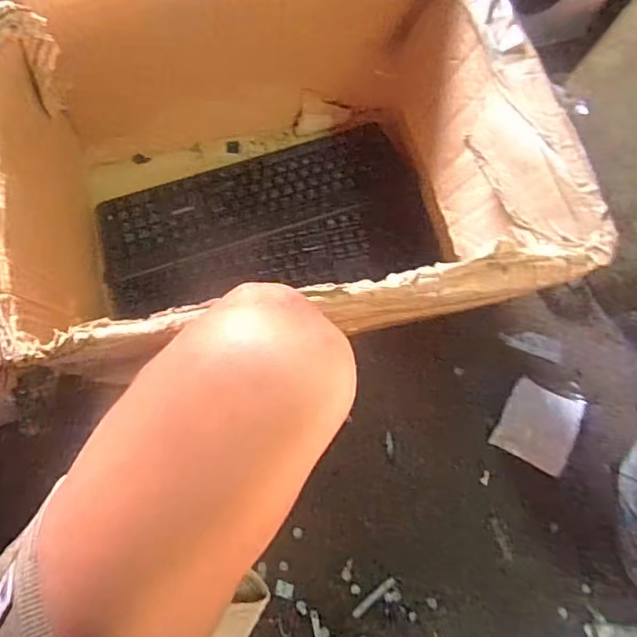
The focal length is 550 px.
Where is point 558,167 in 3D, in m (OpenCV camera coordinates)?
(0.197, -0.132, 0.490)

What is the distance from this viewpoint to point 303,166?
76.9 cm

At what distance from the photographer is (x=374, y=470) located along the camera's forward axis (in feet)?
2.602

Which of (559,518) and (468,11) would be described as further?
(559,518)

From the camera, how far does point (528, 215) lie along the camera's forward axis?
20.36 inches

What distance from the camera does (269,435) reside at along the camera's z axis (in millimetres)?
313

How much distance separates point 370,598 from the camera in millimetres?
769

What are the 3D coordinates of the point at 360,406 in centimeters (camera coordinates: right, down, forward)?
(4.9, 11.0, 79.6)

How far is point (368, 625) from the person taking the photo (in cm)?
76.3

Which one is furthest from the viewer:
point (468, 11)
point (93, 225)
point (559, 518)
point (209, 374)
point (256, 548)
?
point (559, 518)

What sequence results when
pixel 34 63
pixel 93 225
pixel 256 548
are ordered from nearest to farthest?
pixel 256 548
pixel 34 63
pixel 93 225

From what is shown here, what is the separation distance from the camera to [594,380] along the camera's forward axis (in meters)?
0.799

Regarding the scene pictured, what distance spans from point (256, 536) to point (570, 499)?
1.803 ft

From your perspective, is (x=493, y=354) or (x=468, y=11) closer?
(x=468, y=11)

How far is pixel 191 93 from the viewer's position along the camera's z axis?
0.712 meters

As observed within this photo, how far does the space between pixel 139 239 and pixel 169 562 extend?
1.542 ft

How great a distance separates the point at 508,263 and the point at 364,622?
1.709ft

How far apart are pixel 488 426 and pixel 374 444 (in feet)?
0.506

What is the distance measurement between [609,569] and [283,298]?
0.615 metres

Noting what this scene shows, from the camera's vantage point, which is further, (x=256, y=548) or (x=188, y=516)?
(x=256, y=548)

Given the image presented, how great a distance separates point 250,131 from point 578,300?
1.638ft

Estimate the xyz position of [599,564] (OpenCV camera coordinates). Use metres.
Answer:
(0.314, 0.273, 0.762)

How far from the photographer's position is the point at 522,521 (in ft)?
2.608
